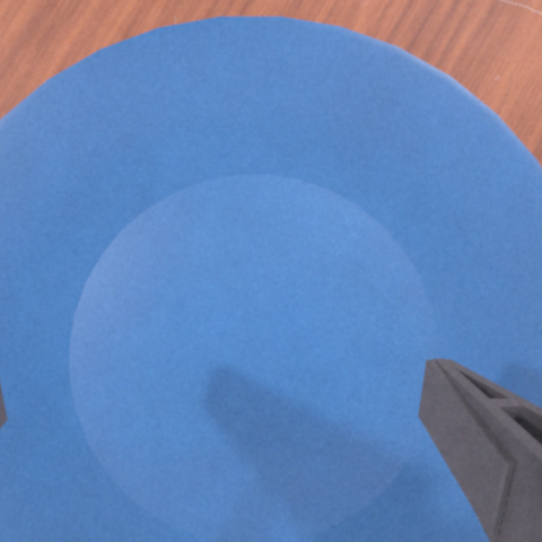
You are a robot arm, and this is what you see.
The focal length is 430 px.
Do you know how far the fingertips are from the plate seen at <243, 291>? That's about 2.5 inches.
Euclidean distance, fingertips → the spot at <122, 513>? Estimated at 3.7 inches.
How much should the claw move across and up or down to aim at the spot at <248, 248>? Move the gripper 0.4 inches right and 0.7 inches up.
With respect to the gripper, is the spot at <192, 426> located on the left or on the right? Hmm, left.
